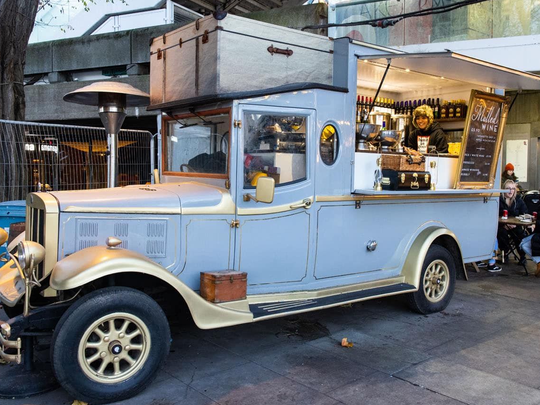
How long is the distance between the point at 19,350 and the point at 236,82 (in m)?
2.82

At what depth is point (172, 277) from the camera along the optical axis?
3869 mm

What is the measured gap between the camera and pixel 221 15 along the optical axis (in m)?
4.45

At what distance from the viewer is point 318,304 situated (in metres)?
4.78

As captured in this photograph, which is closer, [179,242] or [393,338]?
[179,242]

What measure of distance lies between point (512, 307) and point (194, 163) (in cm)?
445

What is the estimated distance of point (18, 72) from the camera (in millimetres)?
8500

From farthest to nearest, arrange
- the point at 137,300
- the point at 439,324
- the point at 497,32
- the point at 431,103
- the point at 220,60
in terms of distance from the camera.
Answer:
the point at 497,32
the point at 431,103
the point at 439,324
the point at 220,60
the point at 137,300

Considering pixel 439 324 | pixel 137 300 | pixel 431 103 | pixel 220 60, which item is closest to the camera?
pixel 137 300

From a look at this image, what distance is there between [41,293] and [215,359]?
5.28 ft

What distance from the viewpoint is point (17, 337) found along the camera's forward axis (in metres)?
3.55

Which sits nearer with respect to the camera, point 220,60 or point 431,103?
point 220,60

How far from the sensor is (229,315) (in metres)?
4.13

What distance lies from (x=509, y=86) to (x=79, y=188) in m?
6.45

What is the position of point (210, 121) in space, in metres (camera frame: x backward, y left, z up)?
(-4.86, 0.58, 0.78)

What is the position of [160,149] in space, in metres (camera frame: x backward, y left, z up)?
(-5.56, 1.22, 0.59)

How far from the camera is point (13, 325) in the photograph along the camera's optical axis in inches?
139

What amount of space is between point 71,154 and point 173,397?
5.15m

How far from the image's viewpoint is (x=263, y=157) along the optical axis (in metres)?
4.69

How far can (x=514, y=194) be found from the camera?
9.15 metres

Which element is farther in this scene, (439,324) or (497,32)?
(497,32)

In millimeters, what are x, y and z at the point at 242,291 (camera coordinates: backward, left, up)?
(-4313, 237, -754)

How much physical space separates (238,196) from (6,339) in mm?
2117
